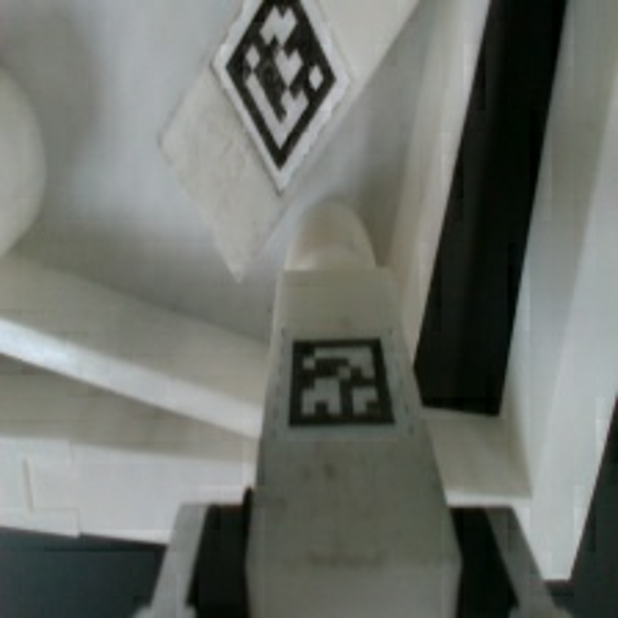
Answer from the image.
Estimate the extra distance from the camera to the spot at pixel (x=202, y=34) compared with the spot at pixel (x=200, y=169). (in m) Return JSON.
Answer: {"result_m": 0.021}
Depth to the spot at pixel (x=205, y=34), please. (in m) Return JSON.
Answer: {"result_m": 0.137}
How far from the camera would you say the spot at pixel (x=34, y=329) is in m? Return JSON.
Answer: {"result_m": 0.139}
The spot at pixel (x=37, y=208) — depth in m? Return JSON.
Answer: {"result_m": 0.144}
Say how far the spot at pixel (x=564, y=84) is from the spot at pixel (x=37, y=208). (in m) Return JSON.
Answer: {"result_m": 0.170}
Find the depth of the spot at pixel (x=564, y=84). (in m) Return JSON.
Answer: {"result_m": 0.135}
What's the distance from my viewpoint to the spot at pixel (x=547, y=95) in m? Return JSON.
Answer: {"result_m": 0.143}
